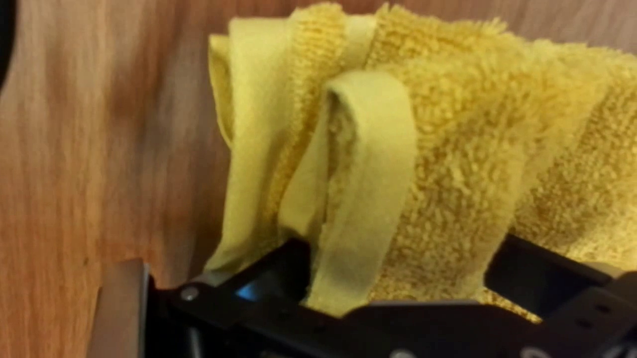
camera to pixel <297, 103> distance pls
Options: 8.1 inches | 4.4 inches | 15.1 inches
-> 4.4 inches
Pixel <282, 212> or pixel <602, 321>: which one is nearer the camera?
Options: pixel <282, 212> | pixel <602, 321>
-> pixel <602, 321>
Camera distance of pixel <326, 325>?
Options: 6.4 inches | 4.5 inches | 9.1 inches | 3.1 inches
-> 3.1 inches
how far past pixel <375, 233> is pixel <22, 207>, depth-wise
-> 0.9 inches
Measure how far pixel <326, 325> and pixel <22, 207> are from each other.
Options: 4.8 inches | 3.2 inches
-> 4.8 inches
